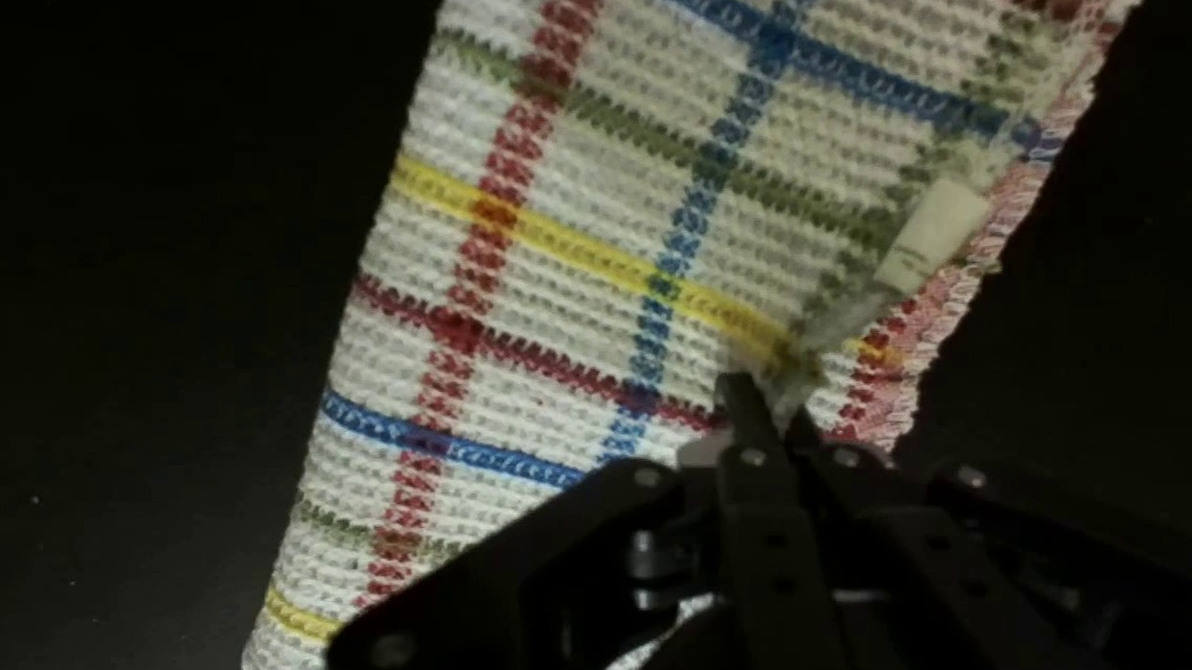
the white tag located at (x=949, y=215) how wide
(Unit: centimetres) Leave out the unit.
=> 1.3
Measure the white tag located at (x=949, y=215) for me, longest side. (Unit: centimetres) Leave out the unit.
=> 2.8
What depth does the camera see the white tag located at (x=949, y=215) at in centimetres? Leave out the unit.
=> 17.9
